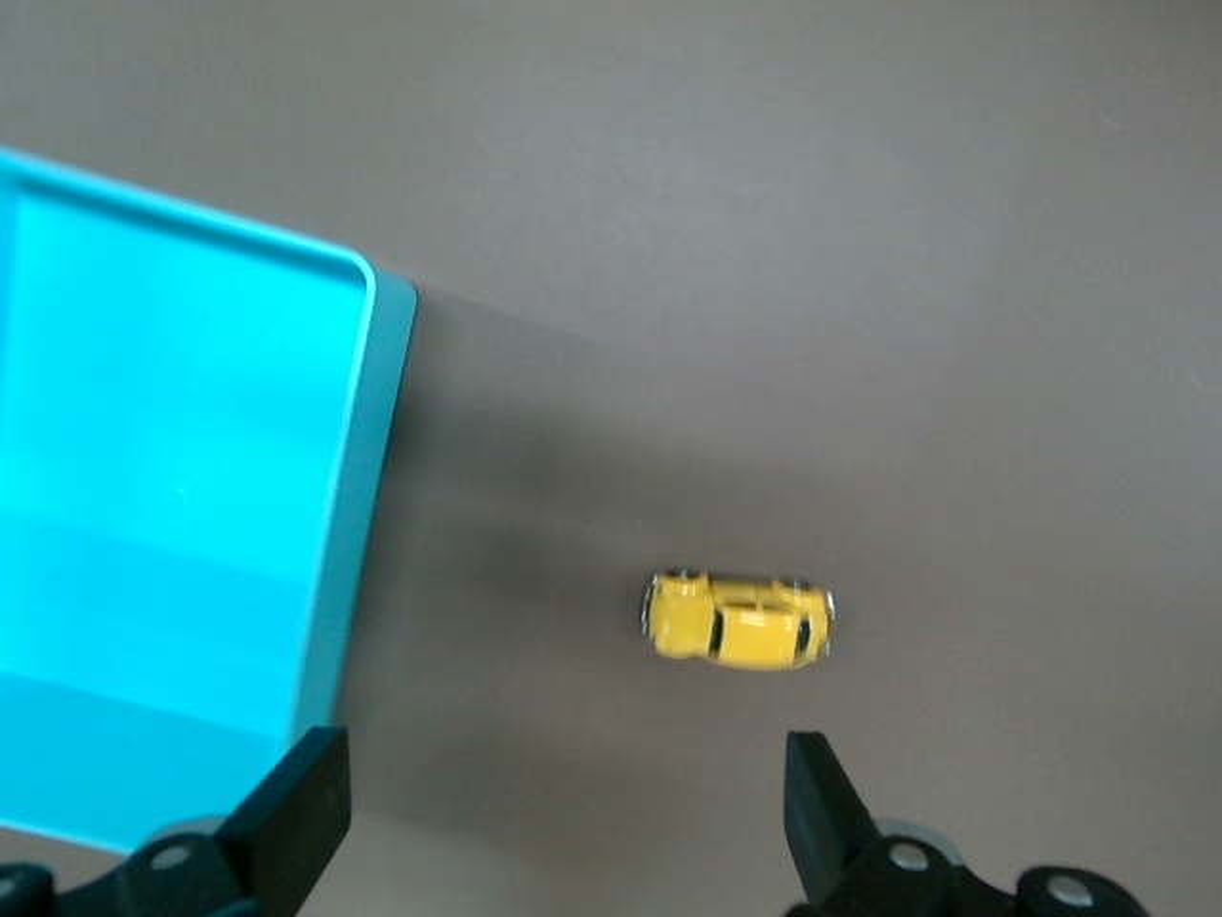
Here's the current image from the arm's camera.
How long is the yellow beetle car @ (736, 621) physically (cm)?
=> It comes to about 11.2 cm.
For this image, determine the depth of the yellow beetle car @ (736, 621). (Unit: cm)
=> Approximately 41.4 cm.
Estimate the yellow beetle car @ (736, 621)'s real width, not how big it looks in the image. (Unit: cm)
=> Something like 5.1 cm.
